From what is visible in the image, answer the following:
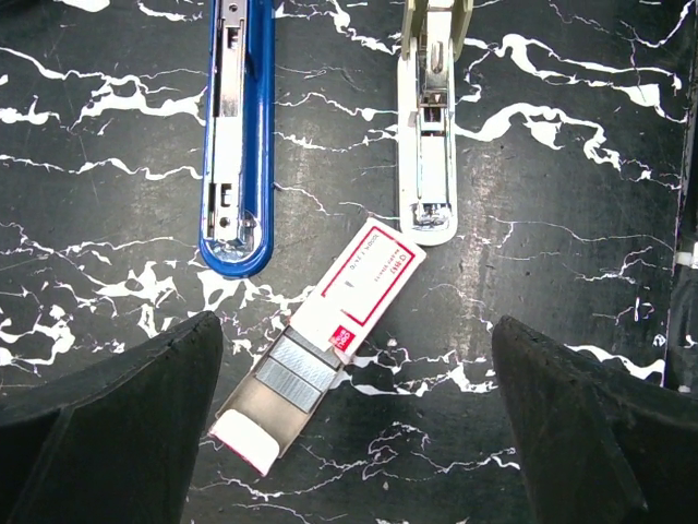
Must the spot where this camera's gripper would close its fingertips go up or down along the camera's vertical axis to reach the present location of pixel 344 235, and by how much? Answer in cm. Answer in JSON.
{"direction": "up", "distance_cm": 3.3}

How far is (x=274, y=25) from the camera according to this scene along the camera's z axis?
0.858 feet

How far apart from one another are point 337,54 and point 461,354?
0.18 meters

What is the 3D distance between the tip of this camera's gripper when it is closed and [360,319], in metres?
0.07

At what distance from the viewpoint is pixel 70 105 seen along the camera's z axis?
0.26 metres

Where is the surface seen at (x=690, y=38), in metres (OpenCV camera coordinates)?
(0.195, -0.127, 0.261)

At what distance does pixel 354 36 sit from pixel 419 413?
206 mm

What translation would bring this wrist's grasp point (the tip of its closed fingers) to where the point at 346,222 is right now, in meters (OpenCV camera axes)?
(-0.004, -0.040, 0.102)

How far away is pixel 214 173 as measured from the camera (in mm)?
224

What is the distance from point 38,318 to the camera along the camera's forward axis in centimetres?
24.7

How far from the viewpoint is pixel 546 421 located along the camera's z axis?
0.10 m

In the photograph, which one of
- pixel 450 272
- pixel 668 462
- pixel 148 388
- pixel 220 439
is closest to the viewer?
pixel 668 462

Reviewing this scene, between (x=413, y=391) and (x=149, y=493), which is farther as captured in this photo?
(x=413, y=391)

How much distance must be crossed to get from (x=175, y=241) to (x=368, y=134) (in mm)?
117

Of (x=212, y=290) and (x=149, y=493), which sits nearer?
(x=149, y=493)

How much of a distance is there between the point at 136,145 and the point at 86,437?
21.2 cm

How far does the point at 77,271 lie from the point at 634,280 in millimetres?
295

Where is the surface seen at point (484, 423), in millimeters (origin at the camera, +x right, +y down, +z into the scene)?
(70, 83, 240)

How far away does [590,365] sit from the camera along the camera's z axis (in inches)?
3.92

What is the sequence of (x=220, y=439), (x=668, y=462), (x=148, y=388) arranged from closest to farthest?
(x=668, y=462), (x=148, y=388), (x=220, y=439)

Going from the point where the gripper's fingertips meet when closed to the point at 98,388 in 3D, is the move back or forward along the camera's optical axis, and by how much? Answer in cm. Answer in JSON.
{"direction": "back", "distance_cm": 6.1}

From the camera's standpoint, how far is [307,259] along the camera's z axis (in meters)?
0.25

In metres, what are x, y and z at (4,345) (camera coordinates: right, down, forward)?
(-0.177, 0.043, 0.245)

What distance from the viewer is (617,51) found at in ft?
0.85

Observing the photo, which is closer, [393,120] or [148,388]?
[148,388]

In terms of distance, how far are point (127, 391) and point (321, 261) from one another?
0.16m

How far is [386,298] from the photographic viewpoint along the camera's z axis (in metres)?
0.23
